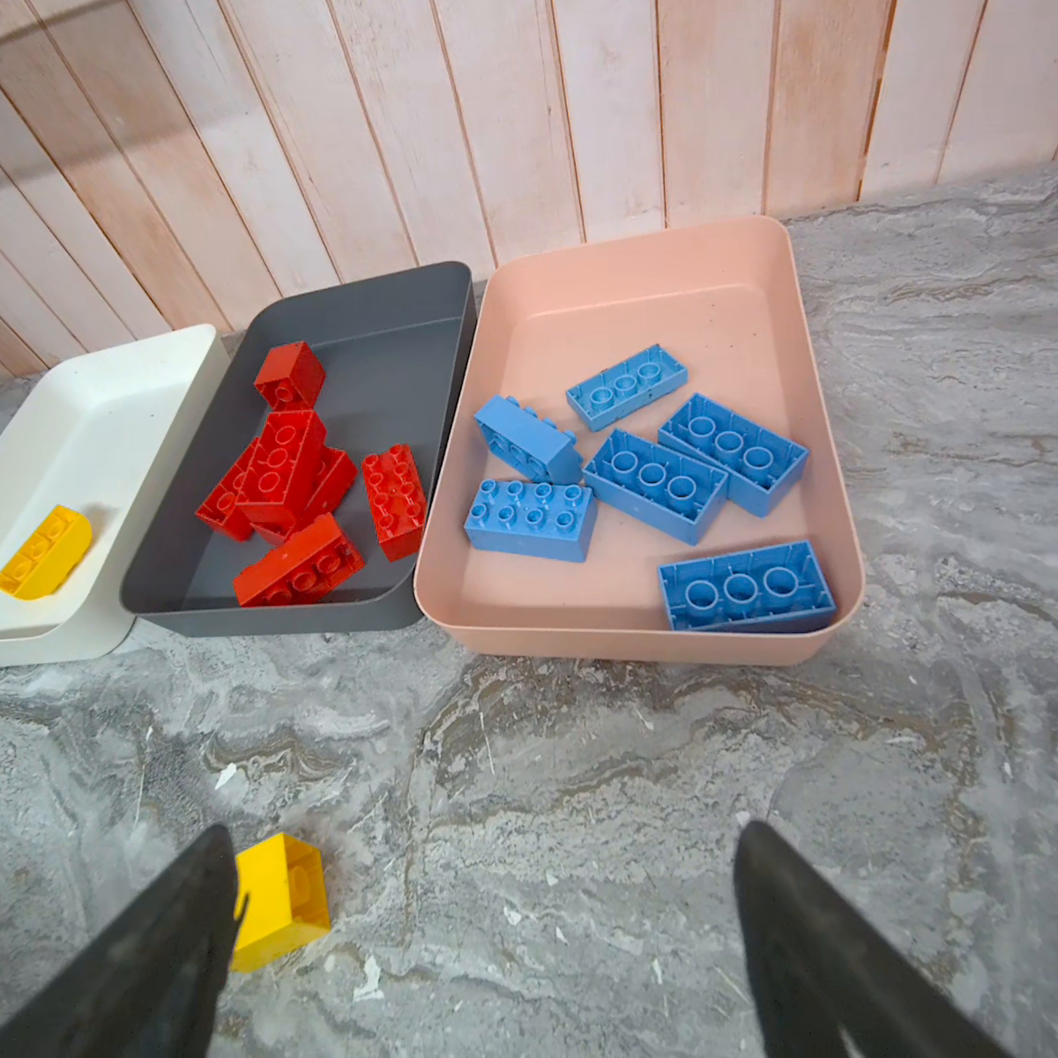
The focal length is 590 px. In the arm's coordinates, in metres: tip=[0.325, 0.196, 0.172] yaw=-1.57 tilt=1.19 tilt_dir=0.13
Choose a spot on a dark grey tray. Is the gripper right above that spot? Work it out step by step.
Dark grey tray: pixel (391, 328)
Going straight down, the gripper lands at: (612, 958)
Offset right in the picture ~ -0.117 m
Offset up in the picture ~ 0.395 m
Picture right, in the arm's axes = (cos(yaw), sin(yaw)) = (cos(-1.57), sin(-1.57)) = (0.001, -1.000)
Picture up, in the arm's axes = (-sin(yaw), cos(yaw)) = (1.000, 0.001)
Move = offset right * picture right + offset up * picture up = -0.117 * (0.001, -1.000) + 0.395 * (1.000, 0.001) = (0.395, 0.117) m
New position = tip + move = (0.325, 0.196) + (0.395, 0.117) = (0.720, 0.313) m
Length of the move = sqrt(0.395**2 + 0.117**2) = 0.412 m
Lined up (within 0.02 m)? 0.412 >= 0.02, so no
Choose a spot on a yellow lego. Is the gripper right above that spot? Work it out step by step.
Yellow lego: pixel (279, 868)
Going straight down, the gripper lands at: (612, 958)
Offset right in the picture ~ -0.120 m
Offset up in the picture ~ 0.028 m
Picture right, in the arm's axes = (cos(yaw), sin(yaw)) = (cos(-1.57), sin(-1.57)) = (0.001, -1.000)
Picture up, in the arm's axes = (-sin(yaw), cos(yaw)) = (1.000, 0.001)
Move = offset right * picture right + offset up * picture up = -0.120 * (0.001, -1.000) + 0.028 * (1.000, 0.001) = (0.028, 0.120) m
New position = tip + move = (0.325, 0.196) + (0.028, 0.120) = (0.353, 0.316) m
Length of the move = sqrt(0.028**2 + 0.120**2) = 0.123 m
Lined up (within 0.02 m)? 0.123 >= 0.02, so no
